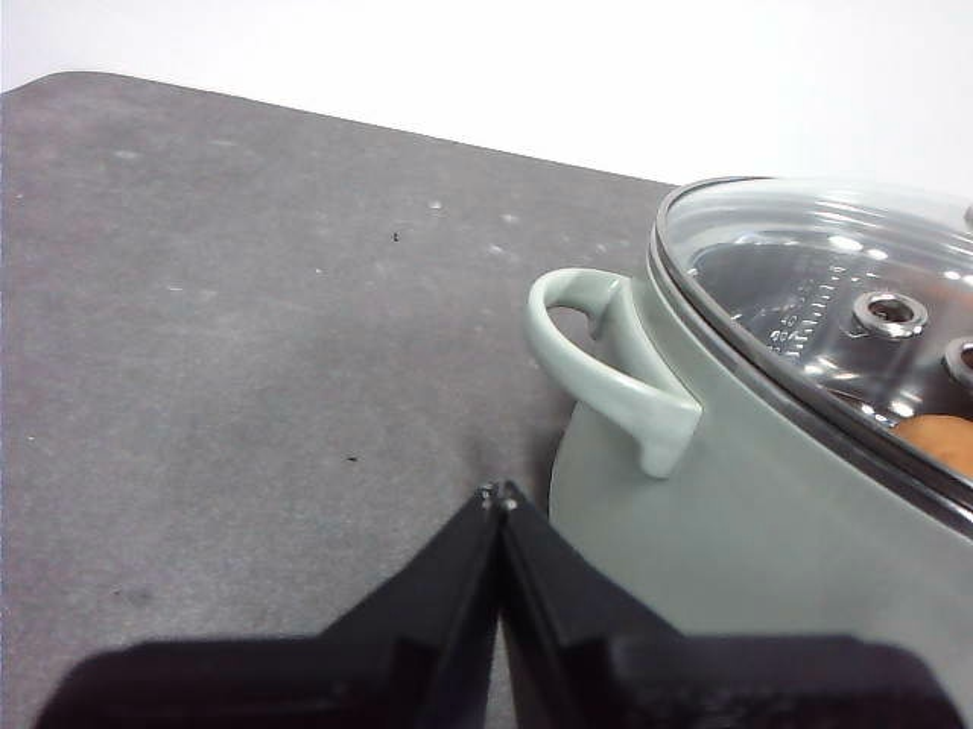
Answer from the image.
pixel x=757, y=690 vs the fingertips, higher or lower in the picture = lower
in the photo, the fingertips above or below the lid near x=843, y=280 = below
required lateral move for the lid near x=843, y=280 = right
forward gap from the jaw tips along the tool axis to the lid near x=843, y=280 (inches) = 7
